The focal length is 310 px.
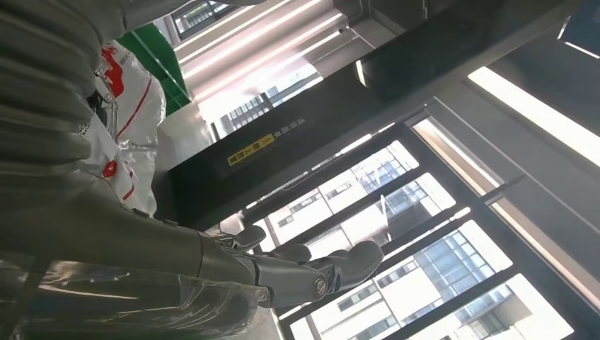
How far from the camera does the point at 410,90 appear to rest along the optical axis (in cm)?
46.9

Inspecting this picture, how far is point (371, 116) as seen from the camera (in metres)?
0.47
